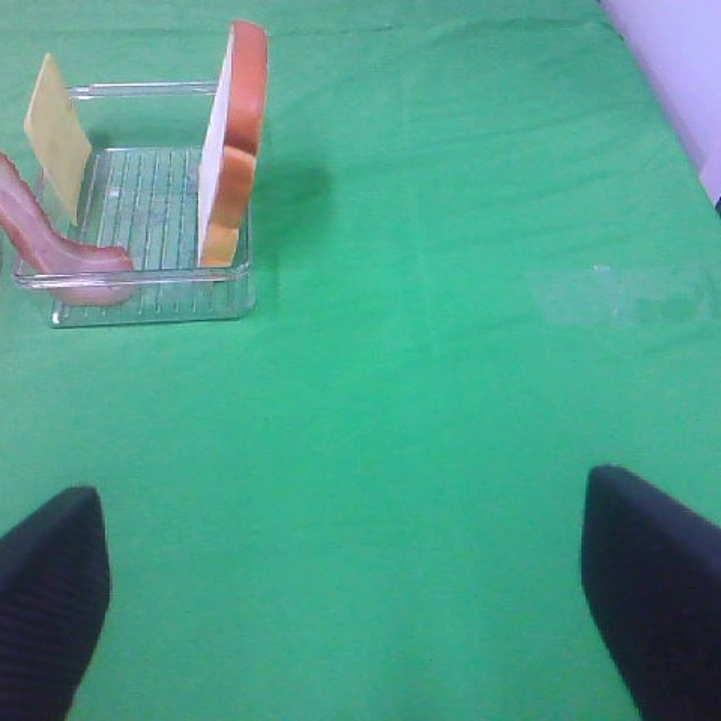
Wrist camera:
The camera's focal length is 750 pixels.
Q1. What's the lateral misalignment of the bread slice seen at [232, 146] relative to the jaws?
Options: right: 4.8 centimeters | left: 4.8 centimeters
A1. left: 4.8 centimeters

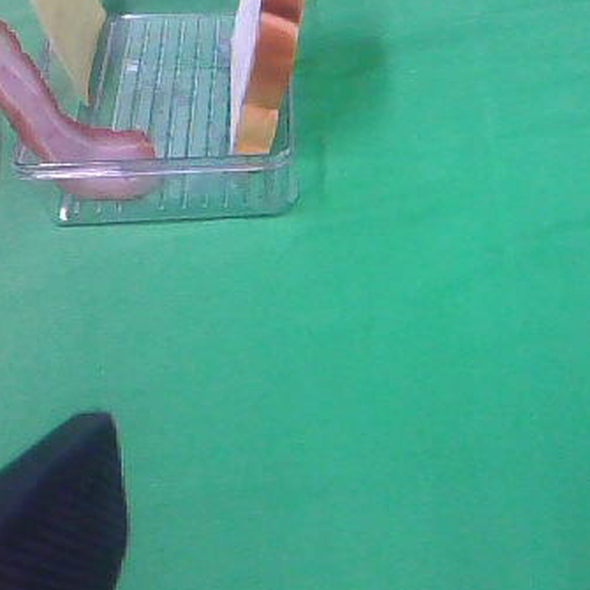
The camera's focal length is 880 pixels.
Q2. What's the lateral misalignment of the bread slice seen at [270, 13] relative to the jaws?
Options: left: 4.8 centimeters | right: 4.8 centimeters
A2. left: 4.8 centimeters

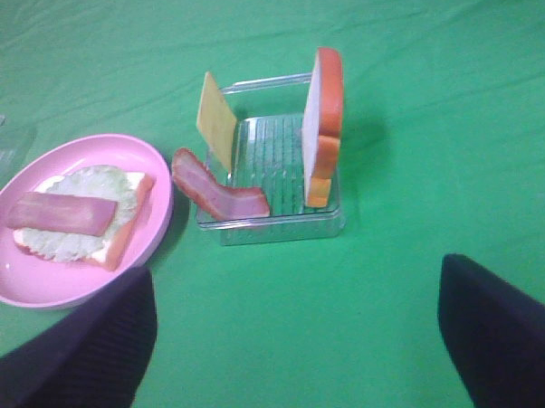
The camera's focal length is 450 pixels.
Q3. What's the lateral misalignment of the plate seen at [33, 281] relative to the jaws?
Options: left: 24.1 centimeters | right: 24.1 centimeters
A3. left: 24.1 centimeters

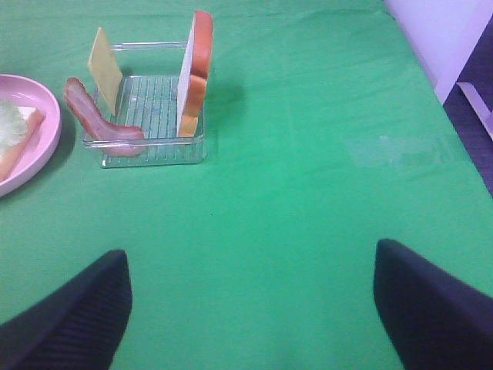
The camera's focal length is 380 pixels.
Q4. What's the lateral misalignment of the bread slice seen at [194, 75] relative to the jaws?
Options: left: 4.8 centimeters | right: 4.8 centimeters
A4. left: 4.8 centimeters

